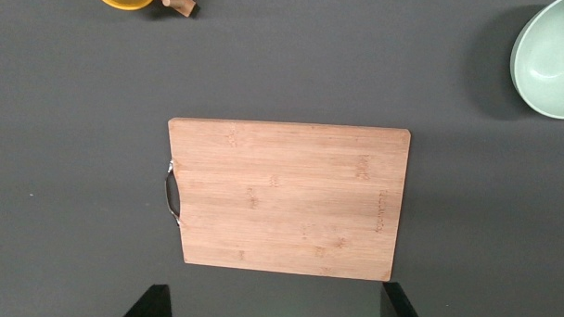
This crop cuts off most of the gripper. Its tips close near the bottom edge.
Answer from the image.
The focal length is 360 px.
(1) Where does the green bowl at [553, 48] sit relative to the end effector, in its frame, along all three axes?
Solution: Right by 30.5 centimetres, then up by 18.2 centimetres, then forward by 26.8 centimetres.
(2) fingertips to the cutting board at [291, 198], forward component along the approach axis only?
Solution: 35.5 centimetres.
